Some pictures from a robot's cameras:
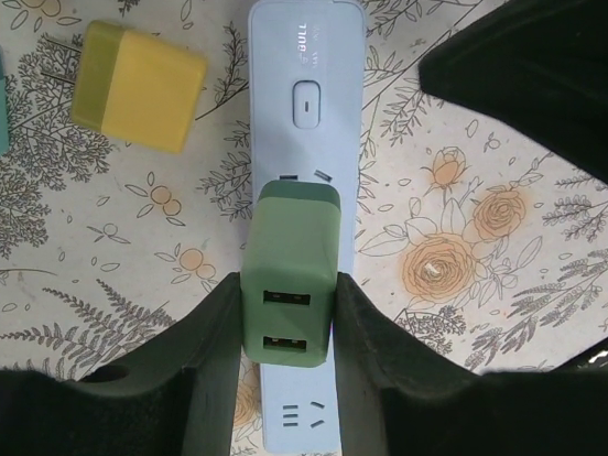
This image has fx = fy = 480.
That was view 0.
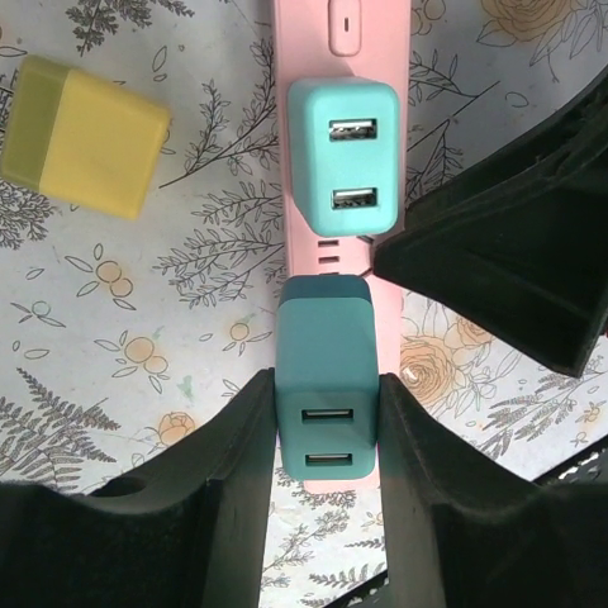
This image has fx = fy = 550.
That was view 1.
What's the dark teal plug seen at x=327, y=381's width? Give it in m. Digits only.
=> 0.024
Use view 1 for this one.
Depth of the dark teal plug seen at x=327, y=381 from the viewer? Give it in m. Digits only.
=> 0.128
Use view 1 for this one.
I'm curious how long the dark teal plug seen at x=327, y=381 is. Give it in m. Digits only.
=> 0.055
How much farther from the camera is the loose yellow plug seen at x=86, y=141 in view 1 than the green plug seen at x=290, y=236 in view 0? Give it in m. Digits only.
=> 0.041
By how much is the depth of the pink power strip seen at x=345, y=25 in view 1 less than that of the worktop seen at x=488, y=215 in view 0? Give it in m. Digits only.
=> 0.070
